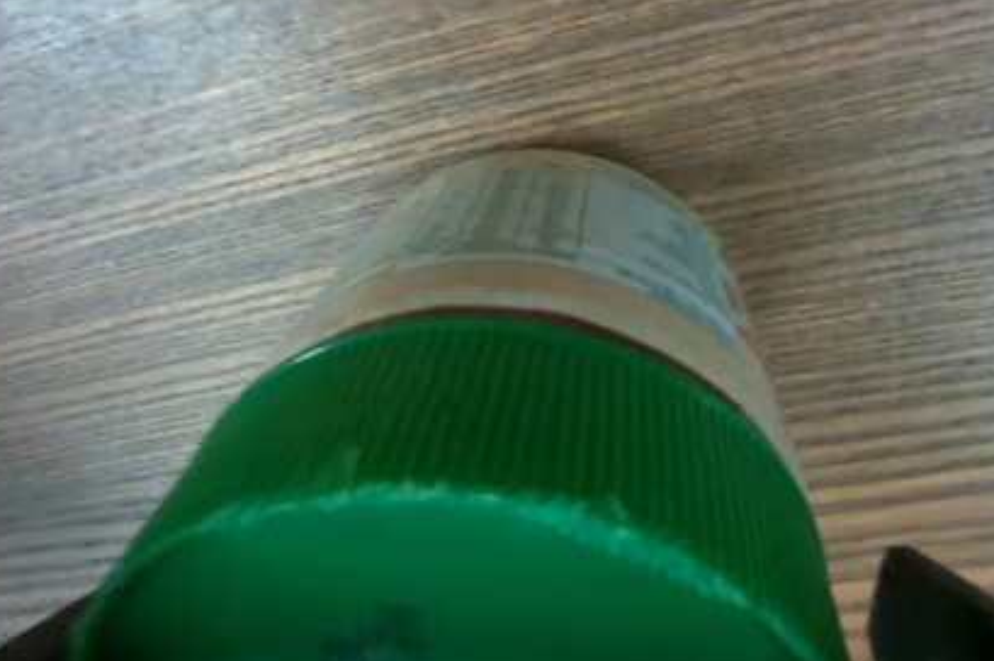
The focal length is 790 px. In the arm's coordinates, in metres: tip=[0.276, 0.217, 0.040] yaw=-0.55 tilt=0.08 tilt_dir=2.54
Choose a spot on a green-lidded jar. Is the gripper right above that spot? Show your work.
Green-lidded jar: at (479, 538)
Going straight down, the gripper lands at: (569, 371)
Offset right in the picture: about -0.002 m
Offset up in the picture: about 0.035 m, after correcting for the viewing angle (in raw pixels, the point is below the landing spot)
Picture right, in the arm's axes = (cos(yaw), sin(yaw)) = (cos(-0.55), sin(-0.55)) = (0.853, -0.523)
Picture up, in the arm's axes = (-sin(yaw), cos(yaw)) = (0.523, 0.853)
Move = offset right * picture right + offset up * picture up = -0.002 * (0.853, -0.523) + 0.035 * (0.523, 0.853) = (0.017, 0.031) m
Goal = tip + move = (0.276, 0.217) + (0.017, 0.031) = (0.293, 0.248) m
Distance to move = sqrt(0.017^2 + 0.031^2) = 0.035 m
Lined up (within 0.02 m)? 0.035 >= 0.02, so no
